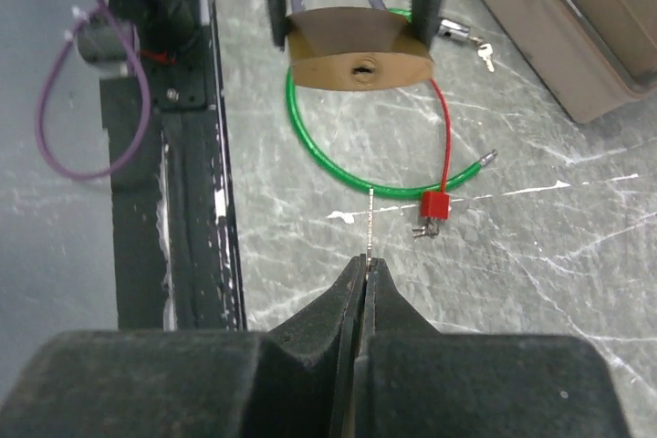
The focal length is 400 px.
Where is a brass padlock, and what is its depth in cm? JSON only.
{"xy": [358, 52], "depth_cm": 14.9}
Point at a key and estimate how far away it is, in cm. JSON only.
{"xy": [484, 49], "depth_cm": 55.7}
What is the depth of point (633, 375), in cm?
49.1
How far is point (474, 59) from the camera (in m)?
0.552
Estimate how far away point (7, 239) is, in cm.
40.8
